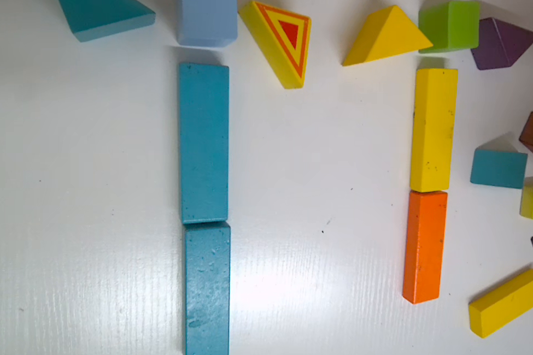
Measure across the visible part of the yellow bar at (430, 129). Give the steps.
Real size ≈ 3.3 cm
Opposite edges: (413, 129), (453, 131)
Size in the image = √((453 - 413)² + (131 - 129)²) = 40 px
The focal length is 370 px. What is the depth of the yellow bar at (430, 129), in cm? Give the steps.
Distance from the camera = focal length × real size / size in the image = 370 × 3.3 / 40 = 30.5 cm
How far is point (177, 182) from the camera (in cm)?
23.1
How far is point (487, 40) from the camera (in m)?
0.286
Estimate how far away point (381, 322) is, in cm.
31.7
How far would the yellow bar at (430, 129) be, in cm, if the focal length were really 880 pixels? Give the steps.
Distance from the camera = focal length × real size / size in the image = 880 × 3.3 / 40 = 72.6 cm
